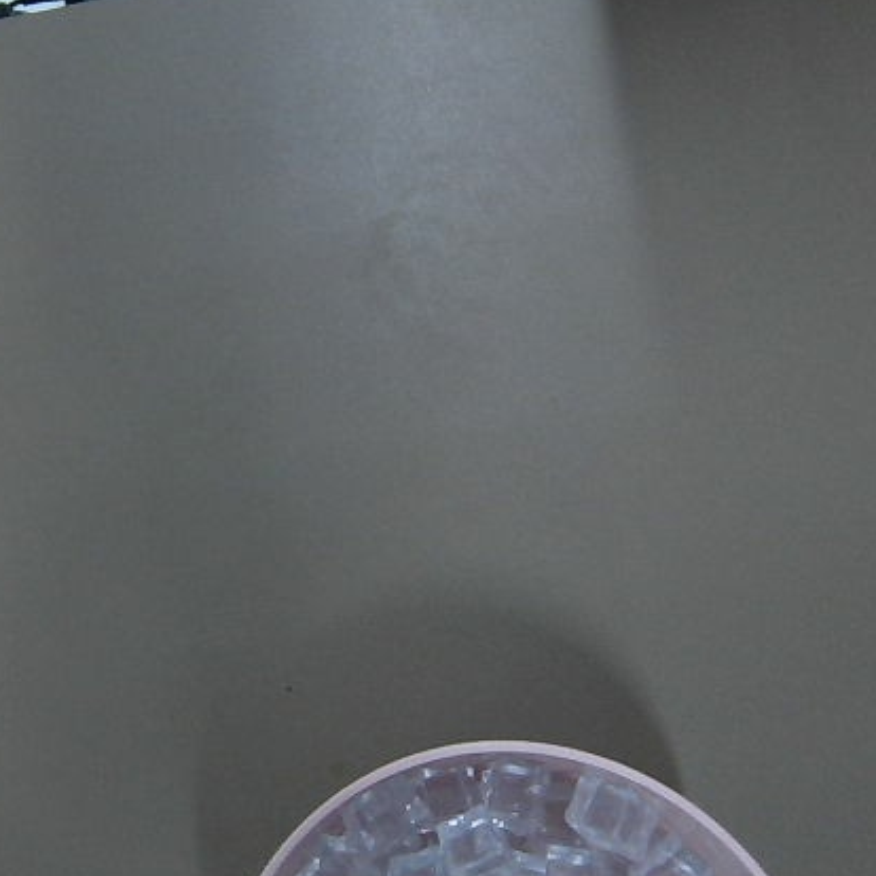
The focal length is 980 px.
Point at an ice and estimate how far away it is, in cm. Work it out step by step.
Location: (612, 815)
Opposite edges: (569, 802), (651, 830)
Size in pixels = sqrt((651 - 569)**2 + (830 - 802)**2) = 87 px
Real size ~ 2.9 cm
Depth = focal length * real size / size in pixels = 980 * 2.9 / 87 = 32.7 cm
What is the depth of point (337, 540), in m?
0.437
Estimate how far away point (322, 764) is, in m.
0.425
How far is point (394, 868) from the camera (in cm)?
36.2
